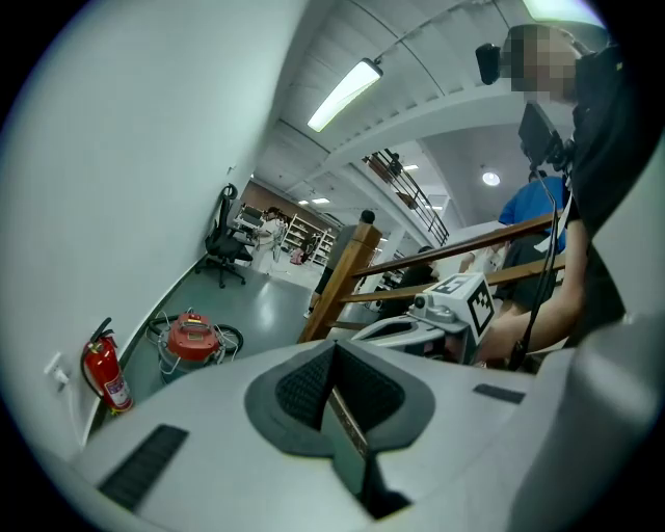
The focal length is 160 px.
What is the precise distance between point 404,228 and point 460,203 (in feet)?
9.64

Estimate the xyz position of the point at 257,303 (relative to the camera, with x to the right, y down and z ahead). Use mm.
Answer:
(-915, 475, 1789)

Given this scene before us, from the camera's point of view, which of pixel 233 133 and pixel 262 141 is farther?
pixel 262 141

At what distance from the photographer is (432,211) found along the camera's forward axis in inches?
173.81

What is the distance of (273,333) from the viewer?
145.9 centimetres

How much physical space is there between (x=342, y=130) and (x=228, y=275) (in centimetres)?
268.0

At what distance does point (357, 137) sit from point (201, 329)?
103.11 inches

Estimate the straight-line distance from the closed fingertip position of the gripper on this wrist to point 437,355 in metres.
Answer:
0.13

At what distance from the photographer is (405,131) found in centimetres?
121.9

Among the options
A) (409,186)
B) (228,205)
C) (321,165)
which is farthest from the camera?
(409,186)

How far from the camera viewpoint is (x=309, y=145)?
2.44 m

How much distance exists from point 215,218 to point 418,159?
5.21 meters

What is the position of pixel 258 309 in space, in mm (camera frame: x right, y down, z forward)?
(-866, 517, 1711)

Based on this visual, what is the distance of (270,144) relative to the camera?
3047 mm

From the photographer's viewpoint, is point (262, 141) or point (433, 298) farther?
point (262, 141)

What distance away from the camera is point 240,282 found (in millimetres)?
2047

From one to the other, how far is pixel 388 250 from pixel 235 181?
375.2 cm

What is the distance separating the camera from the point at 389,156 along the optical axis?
3.31m

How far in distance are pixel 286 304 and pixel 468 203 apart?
6.30 m

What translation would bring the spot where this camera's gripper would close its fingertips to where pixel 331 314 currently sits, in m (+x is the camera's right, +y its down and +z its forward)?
(-0.007, 0.334, 1.094)

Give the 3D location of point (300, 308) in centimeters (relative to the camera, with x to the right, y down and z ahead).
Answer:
(-46.8, 64.7, 229.6)

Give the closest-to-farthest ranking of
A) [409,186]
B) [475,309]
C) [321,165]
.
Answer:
[475,309] → [321,165] → [409,186]

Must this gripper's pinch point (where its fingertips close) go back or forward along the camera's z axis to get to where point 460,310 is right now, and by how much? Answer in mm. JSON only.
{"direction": "forward", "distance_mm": 30}

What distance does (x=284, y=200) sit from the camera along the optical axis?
19.275ft

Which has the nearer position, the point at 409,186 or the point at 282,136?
the point at 282,136

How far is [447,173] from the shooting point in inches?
144.17

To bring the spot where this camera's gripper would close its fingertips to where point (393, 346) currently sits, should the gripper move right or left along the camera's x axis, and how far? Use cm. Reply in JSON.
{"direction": "right", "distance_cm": 5.2}
